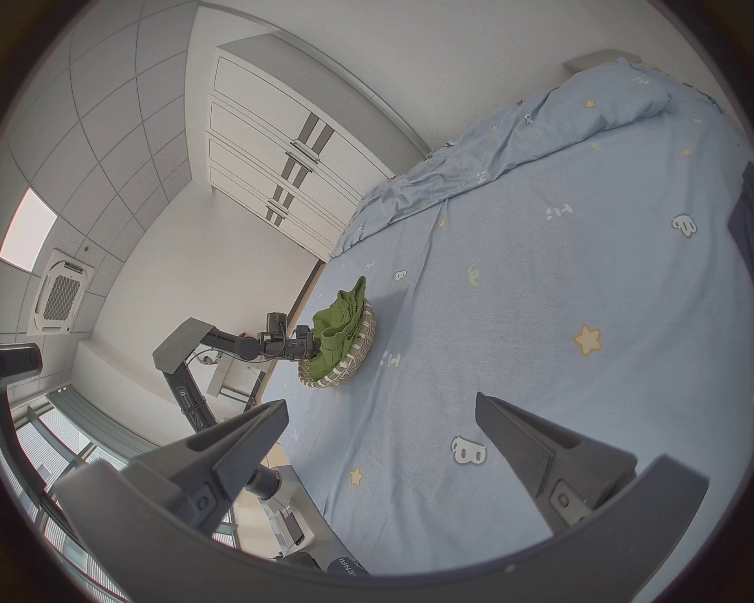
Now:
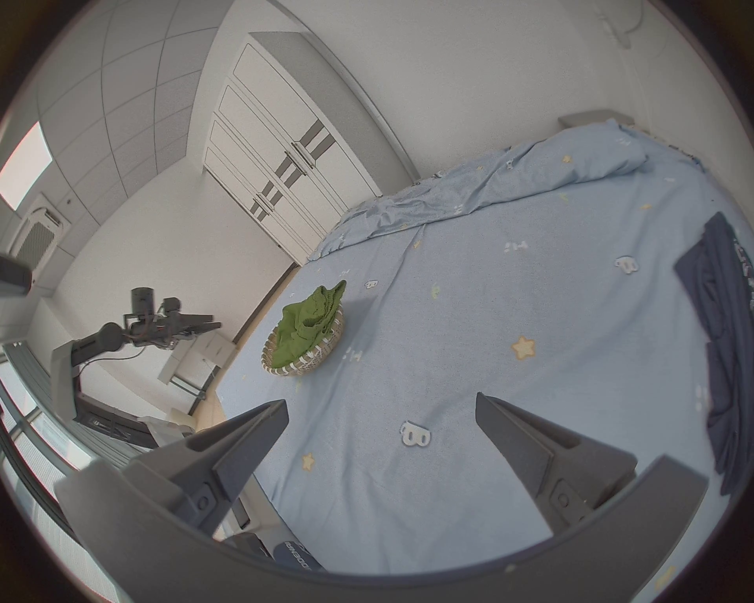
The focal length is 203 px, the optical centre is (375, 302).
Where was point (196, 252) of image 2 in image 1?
[223, 268]
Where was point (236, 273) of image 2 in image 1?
[265, 280]
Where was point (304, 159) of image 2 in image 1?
[307, 156]
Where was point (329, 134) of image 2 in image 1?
[326, 125]
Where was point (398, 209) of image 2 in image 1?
[414, 187]
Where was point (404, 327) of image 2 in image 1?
[443, 323]
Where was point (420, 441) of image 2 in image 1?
[475, 459]
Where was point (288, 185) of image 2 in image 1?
[296, 185]
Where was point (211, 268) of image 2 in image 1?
[240, 280]
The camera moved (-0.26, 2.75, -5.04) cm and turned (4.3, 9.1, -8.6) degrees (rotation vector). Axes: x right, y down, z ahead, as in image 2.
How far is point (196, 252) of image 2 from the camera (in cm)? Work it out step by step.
Match in image 1: (223, 268)
Lens distortion: too large to triangulate
Depth ≈ 234.9 cm
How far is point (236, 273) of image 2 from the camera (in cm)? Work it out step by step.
Match in image 1: (265, 280)
Lens distortion: too large to triangulate
Depth ≈ 281.4 cm
